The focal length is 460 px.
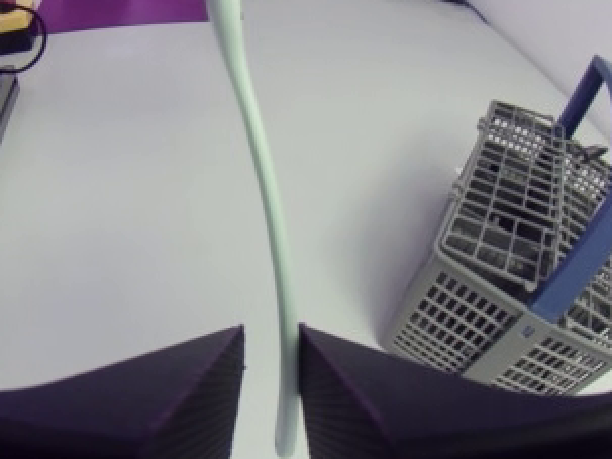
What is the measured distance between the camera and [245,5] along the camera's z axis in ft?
2.364

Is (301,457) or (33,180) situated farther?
(33,180)

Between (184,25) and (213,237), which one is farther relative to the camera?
(184,25)

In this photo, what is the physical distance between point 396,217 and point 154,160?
0.241m

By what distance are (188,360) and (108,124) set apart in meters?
0.447

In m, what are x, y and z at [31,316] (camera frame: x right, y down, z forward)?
(-0.205, 0.067, 0.297)

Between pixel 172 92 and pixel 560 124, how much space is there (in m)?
0.419

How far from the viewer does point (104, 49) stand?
0.556 metres

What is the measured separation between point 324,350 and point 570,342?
0.715 ft

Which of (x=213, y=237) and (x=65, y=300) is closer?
(x=65, y=300)

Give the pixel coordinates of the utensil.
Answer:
[259,140]

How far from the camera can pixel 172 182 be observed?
41.2cm

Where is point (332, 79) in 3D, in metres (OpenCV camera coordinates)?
(0.036, -0.197, 0.584)

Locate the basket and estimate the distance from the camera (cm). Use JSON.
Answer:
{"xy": [522, 269], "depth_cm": 24.0}

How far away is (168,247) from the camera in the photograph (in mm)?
365

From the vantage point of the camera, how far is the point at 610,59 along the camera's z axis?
2.027 ft

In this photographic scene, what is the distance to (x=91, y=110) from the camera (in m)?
0.466

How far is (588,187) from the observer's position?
0.326m

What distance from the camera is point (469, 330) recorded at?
27.7 cm
